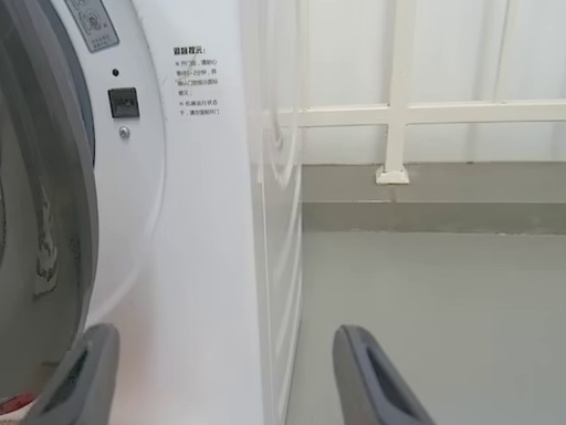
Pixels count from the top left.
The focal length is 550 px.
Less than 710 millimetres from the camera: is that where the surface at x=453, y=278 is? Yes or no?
no
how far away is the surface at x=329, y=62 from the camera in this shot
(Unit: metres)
around 1.391 metres
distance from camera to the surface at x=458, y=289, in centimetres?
around 107.6 centimetres
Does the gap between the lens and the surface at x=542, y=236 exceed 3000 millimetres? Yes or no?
no
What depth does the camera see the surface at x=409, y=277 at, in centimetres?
around 112.2 centimetres
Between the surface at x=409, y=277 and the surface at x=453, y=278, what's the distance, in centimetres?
around 8.4 centimetres
